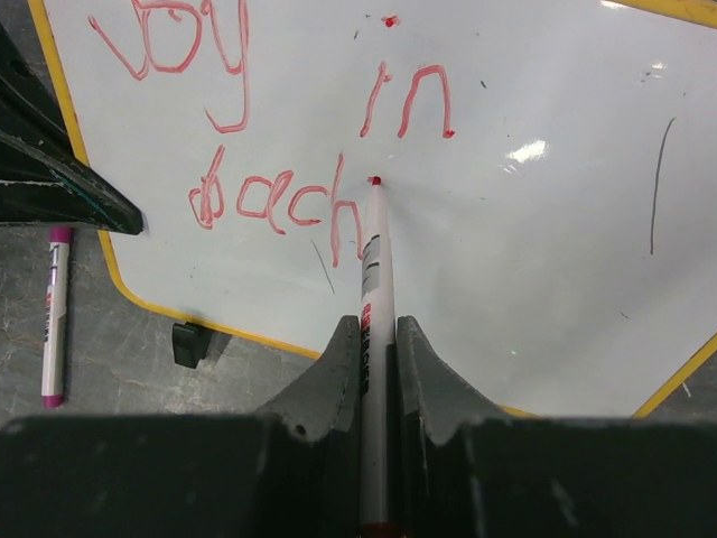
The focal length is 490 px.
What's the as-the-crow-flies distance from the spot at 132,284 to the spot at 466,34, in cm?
22.1
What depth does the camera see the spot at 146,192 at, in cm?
23.0
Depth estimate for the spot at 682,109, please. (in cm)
14.7
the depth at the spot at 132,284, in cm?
27.9
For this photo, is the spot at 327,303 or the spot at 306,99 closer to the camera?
spot at 306,99
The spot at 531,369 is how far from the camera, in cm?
24.4
